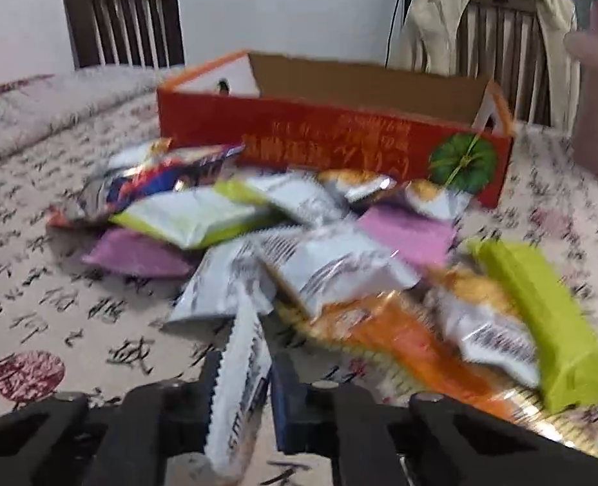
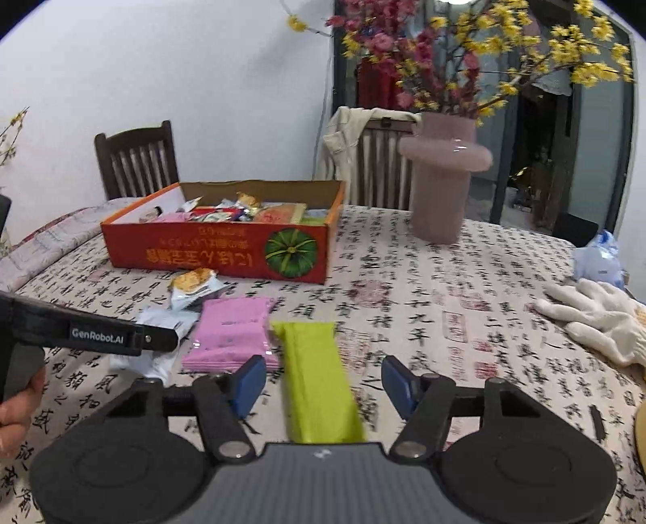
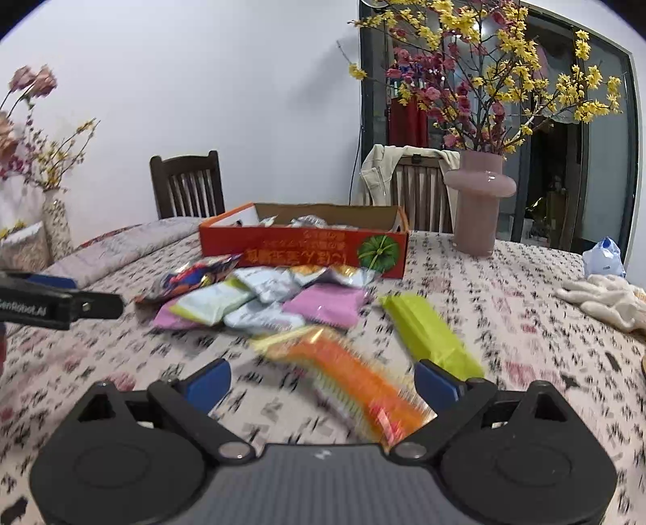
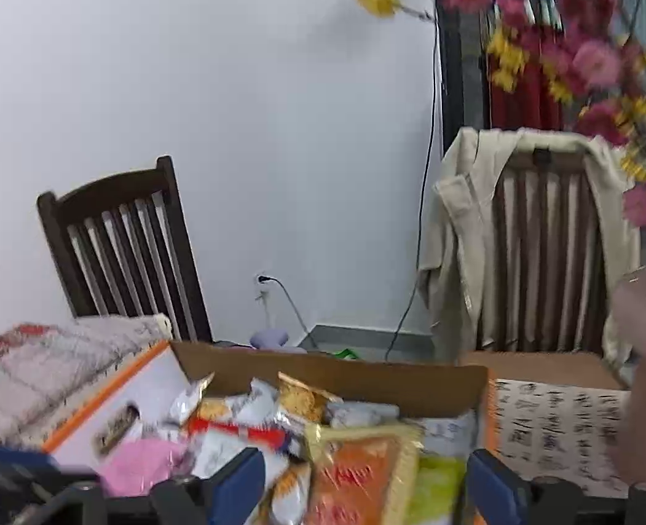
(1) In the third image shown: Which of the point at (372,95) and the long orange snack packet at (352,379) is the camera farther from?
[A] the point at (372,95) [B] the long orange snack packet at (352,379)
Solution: [A] the point at (372,95)
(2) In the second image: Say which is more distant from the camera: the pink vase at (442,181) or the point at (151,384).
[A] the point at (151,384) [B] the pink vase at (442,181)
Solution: [B] the pink vase at (442,181)
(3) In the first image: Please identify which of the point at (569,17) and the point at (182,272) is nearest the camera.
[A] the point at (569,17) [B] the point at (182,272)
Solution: [B] the point at (182,272)
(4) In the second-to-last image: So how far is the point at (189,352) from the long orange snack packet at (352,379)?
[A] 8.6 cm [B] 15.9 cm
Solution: [B] 15.9 cm
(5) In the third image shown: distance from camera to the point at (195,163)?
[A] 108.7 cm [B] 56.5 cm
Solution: [A] 108.7 cm
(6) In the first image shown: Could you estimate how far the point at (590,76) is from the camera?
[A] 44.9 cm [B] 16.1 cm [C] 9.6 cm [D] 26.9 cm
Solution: [A] 44.9 cm
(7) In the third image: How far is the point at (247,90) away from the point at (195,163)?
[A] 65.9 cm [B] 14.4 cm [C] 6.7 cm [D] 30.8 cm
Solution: [A] 65.9 cm
